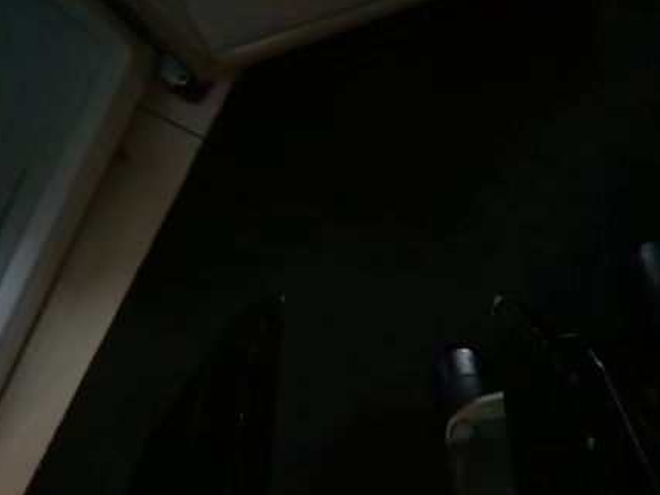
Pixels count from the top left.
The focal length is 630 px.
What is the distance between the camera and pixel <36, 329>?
64.8 cm

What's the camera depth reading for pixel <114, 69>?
56.8 cm

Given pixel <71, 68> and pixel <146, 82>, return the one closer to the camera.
pixel <71, 68>

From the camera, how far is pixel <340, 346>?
63.6 cm

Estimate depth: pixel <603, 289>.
62.1 cm

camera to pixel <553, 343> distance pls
8.6 cm

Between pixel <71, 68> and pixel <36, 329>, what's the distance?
28.1 cm

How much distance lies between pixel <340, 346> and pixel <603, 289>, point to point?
27.2 cm

